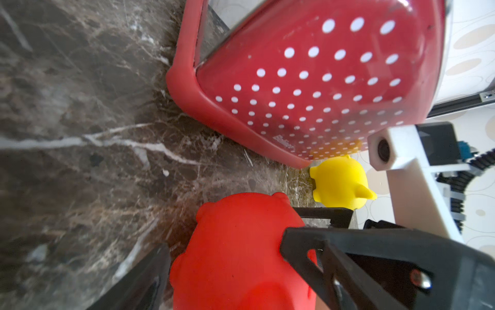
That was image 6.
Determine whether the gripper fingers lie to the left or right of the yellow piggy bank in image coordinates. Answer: left
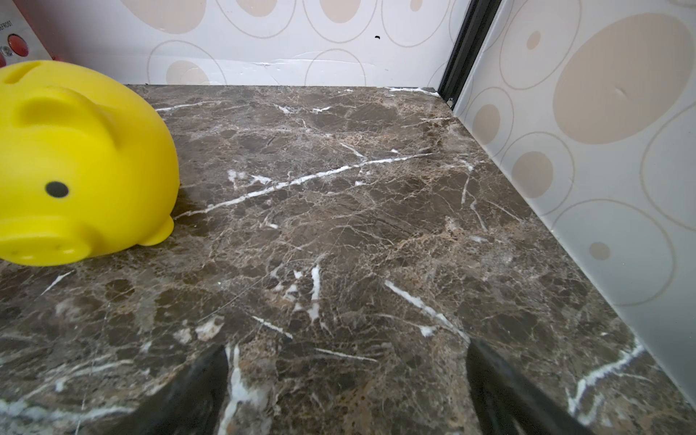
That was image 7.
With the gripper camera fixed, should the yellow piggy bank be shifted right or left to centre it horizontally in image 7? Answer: right
